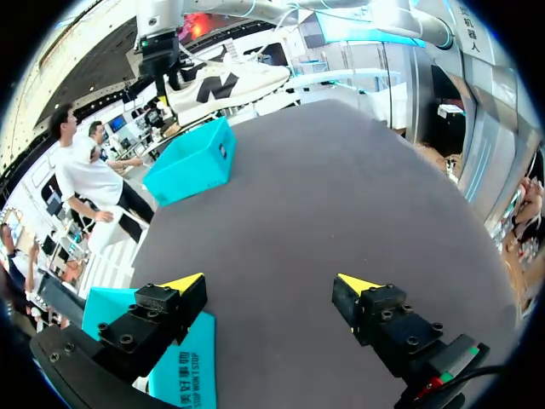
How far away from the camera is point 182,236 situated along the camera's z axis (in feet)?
1.521

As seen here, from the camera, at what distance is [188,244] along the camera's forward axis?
435 millimetres

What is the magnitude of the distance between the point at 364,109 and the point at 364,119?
2018 millimetres

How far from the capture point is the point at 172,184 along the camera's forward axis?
54.8 cm

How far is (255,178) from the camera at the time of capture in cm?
54.3

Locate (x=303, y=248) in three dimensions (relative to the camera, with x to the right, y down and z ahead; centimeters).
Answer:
(6.2, 7.6, 33.6)

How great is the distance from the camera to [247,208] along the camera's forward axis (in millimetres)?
461

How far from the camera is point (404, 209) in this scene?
314mm

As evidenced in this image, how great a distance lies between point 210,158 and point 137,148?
6.182 meters

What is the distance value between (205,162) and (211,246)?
260 millimetres

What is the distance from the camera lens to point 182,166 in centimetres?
50.5

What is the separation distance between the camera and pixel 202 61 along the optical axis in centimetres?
27.2

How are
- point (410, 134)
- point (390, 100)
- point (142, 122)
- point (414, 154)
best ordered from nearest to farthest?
point (414, 154) → point (390, 100) → point (410, 134) → point (142, 122)

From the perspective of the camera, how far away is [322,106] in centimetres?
87.3

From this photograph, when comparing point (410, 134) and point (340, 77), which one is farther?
point (340, 77)

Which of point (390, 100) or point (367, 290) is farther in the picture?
point (390, 100)

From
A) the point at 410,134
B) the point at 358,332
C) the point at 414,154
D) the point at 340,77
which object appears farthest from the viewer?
the point at 340,77

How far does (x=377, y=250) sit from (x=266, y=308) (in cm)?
22.2

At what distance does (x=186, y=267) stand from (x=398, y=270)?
0.448m

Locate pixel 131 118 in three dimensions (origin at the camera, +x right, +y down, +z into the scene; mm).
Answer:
(-5151, -3322, 4539)

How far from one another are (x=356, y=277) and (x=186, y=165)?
534mm

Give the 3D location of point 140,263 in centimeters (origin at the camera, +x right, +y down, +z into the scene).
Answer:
(-40.7, 17.2, 43.8)

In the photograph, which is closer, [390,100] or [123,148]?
[390,100]
